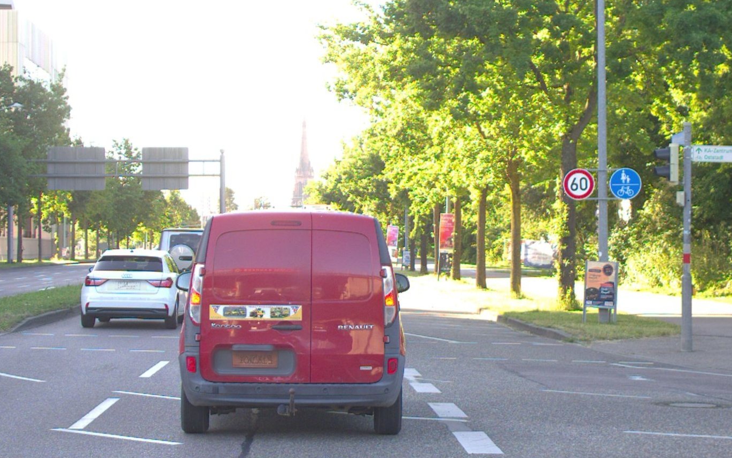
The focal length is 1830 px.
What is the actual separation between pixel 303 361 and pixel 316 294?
532 mm

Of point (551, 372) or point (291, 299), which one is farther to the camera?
point (551, 372)

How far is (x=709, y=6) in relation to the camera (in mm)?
36860

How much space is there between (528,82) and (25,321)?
1472 centimetres

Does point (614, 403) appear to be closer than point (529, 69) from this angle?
Yes

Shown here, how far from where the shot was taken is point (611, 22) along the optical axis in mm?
41599

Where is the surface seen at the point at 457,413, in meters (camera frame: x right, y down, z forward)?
(0.82, 1.64, 16.41)

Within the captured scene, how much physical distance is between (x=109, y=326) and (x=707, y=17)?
12934 mm

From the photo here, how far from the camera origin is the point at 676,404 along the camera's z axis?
18.0 meters

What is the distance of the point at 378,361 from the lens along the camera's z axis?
532 inches

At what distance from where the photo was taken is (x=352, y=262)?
44.4 feet

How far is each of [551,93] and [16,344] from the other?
19935 mm

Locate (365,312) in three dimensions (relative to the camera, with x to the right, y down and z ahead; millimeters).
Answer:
(-2, 610, 13511)

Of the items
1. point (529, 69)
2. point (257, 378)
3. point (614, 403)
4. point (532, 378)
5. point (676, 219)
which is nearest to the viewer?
point (257, 378)

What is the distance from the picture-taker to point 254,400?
13.4m

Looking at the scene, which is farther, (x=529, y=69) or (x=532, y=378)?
(x=529, y=69)

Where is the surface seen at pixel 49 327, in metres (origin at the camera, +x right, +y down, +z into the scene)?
(-5.31, 1.63, 30.54)

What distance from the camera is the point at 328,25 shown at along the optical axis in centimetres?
4868

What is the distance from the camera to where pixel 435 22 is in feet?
130

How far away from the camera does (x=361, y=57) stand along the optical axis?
58.4m

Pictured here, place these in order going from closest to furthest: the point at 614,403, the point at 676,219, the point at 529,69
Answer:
1. the point at 614,403
2. the point at 529,69
3. the point at 676,219

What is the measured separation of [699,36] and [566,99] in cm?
686

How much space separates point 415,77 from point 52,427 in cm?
3524
